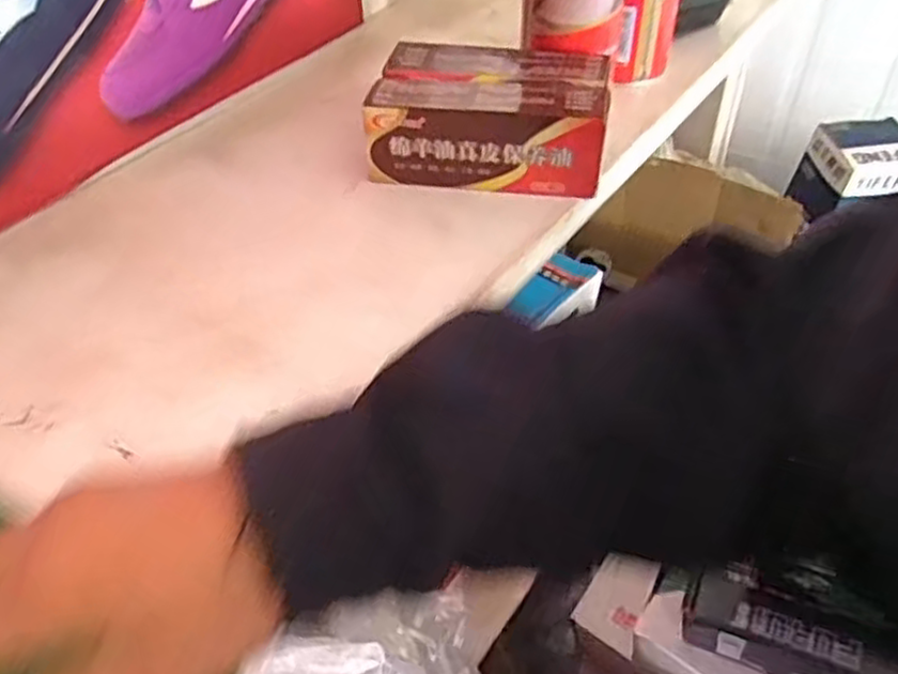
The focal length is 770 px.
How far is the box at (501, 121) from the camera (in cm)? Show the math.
Endpoints: (362, 109), (606, 129)
True size ≈ 16.0 cm
Size in the image = sqrt((606 - 362)^2 + (129 - 109)^2) = 245 px
Depth = focal length * true size / size in the image = 770 * 16.0 / 245 = 50.3 cm
